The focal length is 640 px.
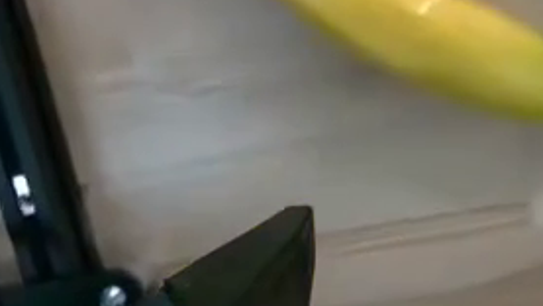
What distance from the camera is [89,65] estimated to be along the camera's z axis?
0.26m

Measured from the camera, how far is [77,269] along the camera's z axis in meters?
0.26

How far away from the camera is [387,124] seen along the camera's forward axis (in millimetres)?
237

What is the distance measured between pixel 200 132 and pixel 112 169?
39mm

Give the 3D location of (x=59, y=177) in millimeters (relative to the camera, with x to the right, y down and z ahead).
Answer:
(-77, 9, 263)

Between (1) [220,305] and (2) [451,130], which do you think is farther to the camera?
(2) [451,130]

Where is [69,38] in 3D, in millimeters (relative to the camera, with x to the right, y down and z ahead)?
(-73, -43, 259)

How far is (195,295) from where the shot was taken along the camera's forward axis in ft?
0.25

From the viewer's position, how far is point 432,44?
195mm

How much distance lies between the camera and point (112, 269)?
0.28 m

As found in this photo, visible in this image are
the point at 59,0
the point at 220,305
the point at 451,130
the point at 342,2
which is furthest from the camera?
the point at 59,0

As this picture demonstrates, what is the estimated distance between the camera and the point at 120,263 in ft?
0.91

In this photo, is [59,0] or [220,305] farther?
[59,0]

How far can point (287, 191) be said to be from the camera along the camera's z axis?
25.3 centimetres

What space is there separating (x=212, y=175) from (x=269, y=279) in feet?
0.58

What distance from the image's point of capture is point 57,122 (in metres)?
0.27

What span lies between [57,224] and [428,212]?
0.14 meters

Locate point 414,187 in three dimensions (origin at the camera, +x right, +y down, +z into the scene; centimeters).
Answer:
(5.5, 1.3, 24.0)

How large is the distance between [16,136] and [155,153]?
48 millimetres

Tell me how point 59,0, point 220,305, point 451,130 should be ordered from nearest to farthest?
1. point 220,305
2. point 451,130
3. point 59,0

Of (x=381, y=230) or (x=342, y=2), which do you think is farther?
(x=381, y=230)

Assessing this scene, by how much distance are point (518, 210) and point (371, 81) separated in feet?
0.25
